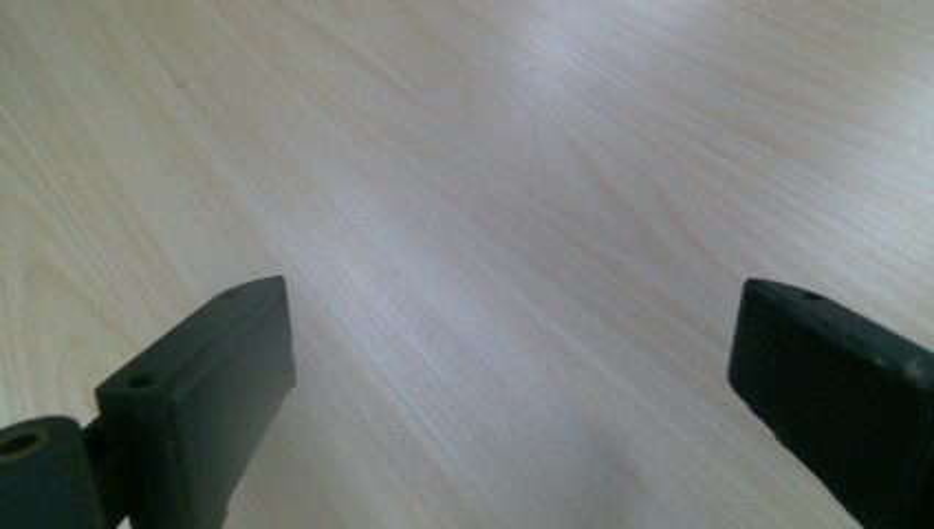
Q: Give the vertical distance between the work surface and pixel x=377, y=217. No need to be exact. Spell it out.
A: zero centimetres
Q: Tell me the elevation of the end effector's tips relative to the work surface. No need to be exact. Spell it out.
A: four centimetres
